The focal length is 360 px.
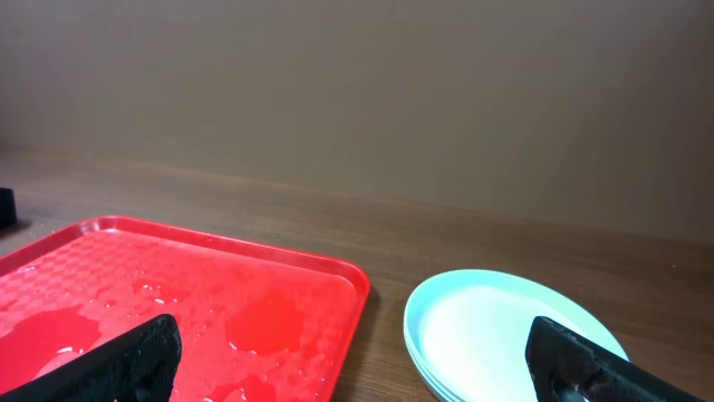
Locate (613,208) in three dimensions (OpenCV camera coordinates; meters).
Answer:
(0.402, 0.013, 0.556)

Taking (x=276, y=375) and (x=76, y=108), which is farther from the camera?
(x=76, y=108)

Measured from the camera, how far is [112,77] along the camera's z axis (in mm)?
687

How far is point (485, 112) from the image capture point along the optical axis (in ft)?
1.813

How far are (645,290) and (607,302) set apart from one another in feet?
0.210

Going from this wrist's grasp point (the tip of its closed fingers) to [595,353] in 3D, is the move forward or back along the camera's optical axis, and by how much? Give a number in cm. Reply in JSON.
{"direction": "back", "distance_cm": 2.3}

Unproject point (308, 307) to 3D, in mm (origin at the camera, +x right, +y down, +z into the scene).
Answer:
(-46, 110, 370)

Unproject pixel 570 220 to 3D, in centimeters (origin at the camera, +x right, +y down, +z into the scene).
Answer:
(35.0, 3.4, 58.0)

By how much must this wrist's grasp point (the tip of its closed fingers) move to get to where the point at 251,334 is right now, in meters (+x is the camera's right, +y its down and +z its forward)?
(-0.094, 0.090, 0.240)

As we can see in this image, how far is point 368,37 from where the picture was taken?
55.3cm

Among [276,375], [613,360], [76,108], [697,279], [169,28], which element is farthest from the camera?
[76,108]

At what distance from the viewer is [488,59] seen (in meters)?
0.526

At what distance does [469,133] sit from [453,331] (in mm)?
335

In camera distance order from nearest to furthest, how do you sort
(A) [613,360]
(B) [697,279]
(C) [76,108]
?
(A) [613,360] → (B) [697,279] → (C) [76,108]

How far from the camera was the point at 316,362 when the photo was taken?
310mm

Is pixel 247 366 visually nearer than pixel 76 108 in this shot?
Yes

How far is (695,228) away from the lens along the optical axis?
1.761 ft

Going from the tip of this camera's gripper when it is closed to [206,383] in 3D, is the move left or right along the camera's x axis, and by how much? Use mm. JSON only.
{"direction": "left", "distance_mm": 116}

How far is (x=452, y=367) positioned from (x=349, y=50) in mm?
467

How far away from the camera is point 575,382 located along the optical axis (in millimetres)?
76

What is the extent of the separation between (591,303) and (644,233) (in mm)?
252

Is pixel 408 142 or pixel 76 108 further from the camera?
pixel 76 108

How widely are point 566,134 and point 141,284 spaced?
0.598 metres

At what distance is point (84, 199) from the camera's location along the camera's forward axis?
581mm

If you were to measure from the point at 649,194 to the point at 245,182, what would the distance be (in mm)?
659

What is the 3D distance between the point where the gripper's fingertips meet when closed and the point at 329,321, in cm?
27.4

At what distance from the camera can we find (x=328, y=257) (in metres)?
0.428
